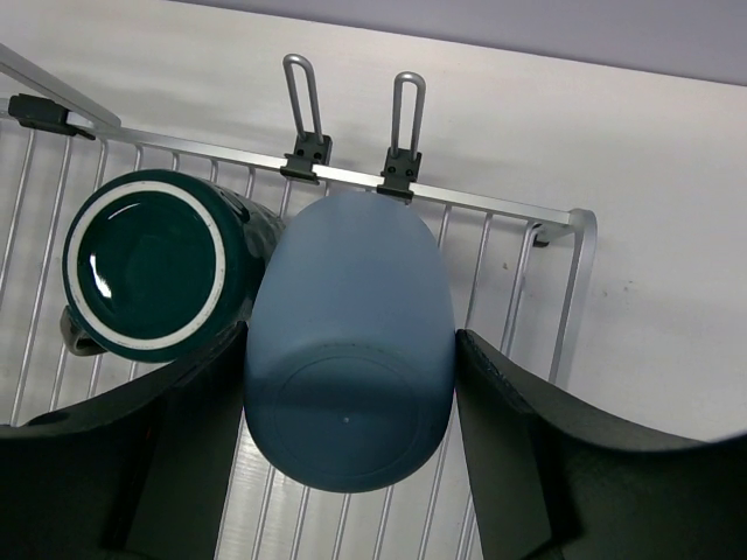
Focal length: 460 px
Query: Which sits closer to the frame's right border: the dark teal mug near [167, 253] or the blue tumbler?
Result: the blue tumbler
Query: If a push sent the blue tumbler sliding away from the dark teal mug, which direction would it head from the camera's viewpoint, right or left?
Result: right
